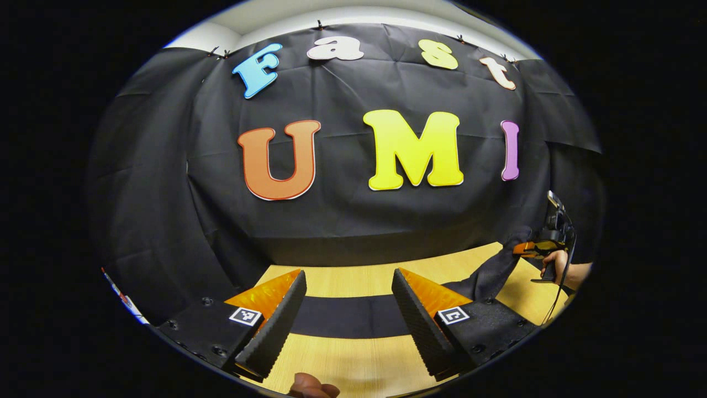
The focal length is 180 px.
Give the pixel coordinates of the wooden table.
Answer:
(353, 365)

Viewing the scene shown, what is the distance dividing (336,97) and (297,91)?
5.76 inches

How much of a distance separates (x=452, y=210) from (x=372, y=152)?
1.313ft

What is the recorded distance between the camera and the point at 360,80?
1.602 ft

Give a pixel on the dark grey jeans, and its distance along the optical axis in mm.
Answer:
(342, 315), 400 mm

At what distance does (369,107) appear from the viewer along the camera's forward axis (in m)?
0.515

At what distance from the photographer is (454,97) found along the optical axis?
0.503 metres

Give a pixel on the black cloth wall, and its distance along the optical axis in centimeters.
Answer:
[342, 221], 60.6 centimeters

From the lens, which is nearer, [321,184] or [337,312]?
[337,312]

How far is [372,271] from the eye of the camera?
65.0cm

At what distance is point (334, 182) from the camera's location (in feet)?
1.871

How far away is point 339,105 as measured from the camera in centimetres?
51.4

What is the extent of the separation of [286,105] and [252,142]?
190 millimetres

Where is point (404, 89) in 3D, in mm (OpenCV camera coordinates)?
(191, -460, 494)

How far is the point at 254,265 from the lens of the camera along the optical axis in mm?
642

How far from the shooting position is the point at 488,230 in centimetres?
68.2

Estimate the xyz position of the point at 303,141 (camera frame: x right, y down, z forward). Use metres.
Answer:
(-0.158, -0.228, 0.538)

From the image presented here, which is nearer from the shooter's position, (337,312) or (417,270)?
(337,312)

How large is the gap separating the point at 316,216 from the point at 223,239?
1.412ft
